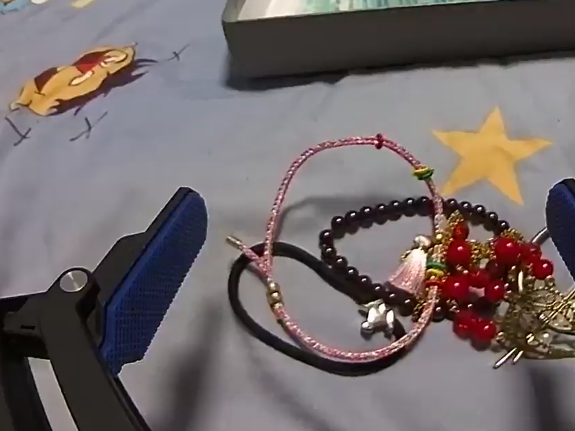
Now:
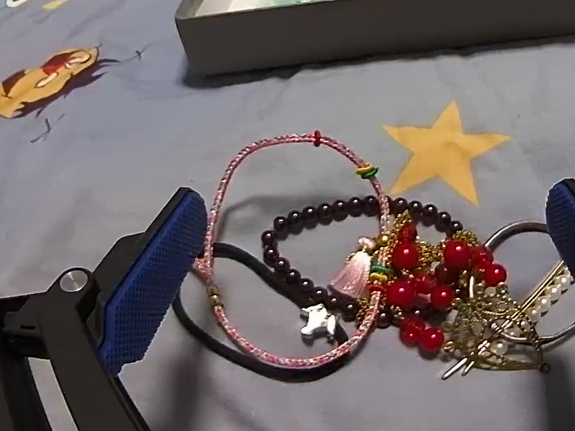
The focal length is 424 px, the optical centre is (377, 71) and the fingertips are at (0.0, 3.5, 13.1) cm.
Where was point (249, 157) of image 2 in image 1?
[311, 158]
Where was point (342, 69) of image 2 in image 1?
[389, 75]
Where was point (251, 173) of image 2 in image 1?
[309, 174]
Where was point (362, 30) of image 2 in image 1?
[410, 39]
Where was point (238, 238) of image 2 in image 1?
[297, 237]
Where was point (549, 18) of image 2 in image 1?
out of view
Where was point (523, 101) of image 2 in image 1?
[561, 108]
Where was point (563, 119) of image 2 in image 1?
out of view
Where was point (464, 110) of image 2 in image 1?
[507, 116]
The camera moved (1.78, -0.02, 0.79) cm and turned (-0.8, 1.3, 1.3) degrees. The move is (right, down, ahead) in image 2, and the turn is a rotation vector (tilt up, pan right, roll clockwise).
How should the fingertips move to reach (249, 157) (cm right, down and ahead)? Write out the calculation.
In image 1: (311, 158)
Lens distortion: too large to triangulate
Depth ≈ 16.2 cm
Right of the camera ≈ -5.1 cm
Down from the camera ≈ 3.5 cm
From the fingertips = (right, down, depth) − fingertips = (-5.1, 3.5, 16.2) − (0.0, 3.5, 13.1) = (-5.1, 0.0, 3.1) cm
Between the fingers? no
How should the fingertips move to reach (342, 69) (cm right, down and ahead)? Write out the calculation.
In image 1: (389, 75)
Lens distortion: small
Corrected for the turn = (389, 75) rotated by (0.8, -1.3, -1.3) degrees = (379, 69)
Shift in x = 379 − 342 = 37 px
Pixels from centre = 379 − 377 = 2 px
Depth = (focal length × move right − pixels from centre × move ahead) ÷ shift = (424 × 1.78 − 2 × 0.79) ÷ 37 = (754.72 − 1.58) ÷ 37 = 753.14 ÷ 37 = 20.4 cm
Right of the camera = (x − centre x) × depth ÷ focal length = (342 − 377) × 20.4 ÷ 424 = -1.7 cm
Down from the camera = (y − centre y) × depth ÷ focal length = (69 − 71) × 20.4 ÷ 424 = -0.1 cm
From the fingertips = (right, down, depth) − fingertips = (-1.7, -0.1, 20.4) − (0.0, 3.5, 13.1) = (-1.7, -3.6, 7.3) cm
Between the fingers? no
